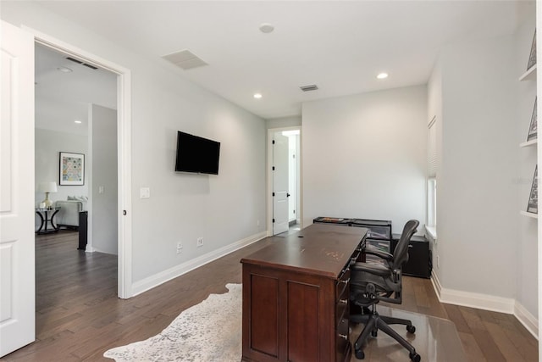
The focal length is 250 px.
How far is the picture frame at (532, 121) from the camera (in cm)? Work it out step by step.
Opposite edges: (536, 96), (530, 140)
Actual span ≈ 36.3 cm
Span in the image = sqrt((536 - 530)^2 + (140 - 96)^2) = 44 px
Distance = focal length * actual span / span in the image = 250 * 36.3 / 44 = 206.2 cm
